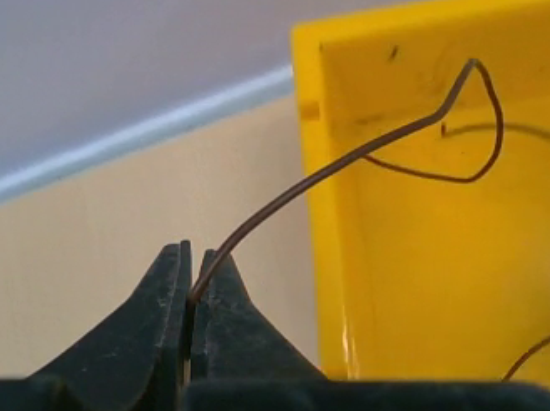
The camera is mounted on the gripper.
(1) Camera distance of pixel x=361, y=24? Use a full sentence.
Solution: From the viewpoint of this photo, pixel x=361, y=24 is 22.4 centimetres away.
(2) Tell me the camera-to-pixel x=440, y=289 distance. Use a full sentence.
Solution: The camera is separated from pixel x=440, y=289 by 26.6 centimetres.
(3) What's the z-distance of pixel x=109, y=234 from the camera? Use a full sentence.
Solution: The estimated depth of pixel x=109, y=234 from the camera is 31.0 centimetres.
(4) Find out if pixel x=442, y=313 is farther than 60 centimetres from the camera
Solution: No.
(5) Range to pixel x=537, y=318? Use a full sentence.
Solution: Pixel x=537, y=318 appears at a camera distance of 25.6 centimetres.
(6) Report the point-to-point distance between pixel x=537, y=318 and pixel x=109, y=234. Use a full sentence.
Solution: The distance separating pixel x=537, y=318 and pixel x=109, y=234 is roughly 18.9 centimetres.
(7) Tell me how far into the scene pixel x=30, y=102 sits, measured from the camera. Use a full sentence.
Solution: Pixel x=30, y=102 has a depth from the camera of 27.6 centimetres.
